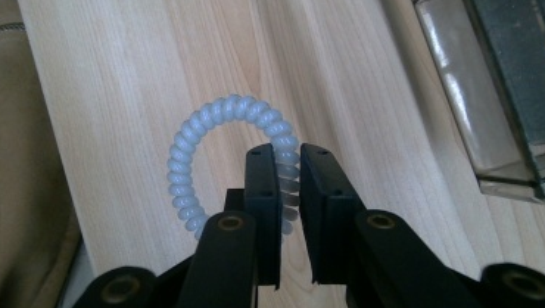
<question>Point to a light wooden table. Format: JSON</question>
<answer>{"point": [131, 37]}</answer>
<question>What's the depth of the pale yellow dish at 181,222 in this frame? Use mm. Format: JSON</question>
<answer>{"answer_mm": null}</answer>
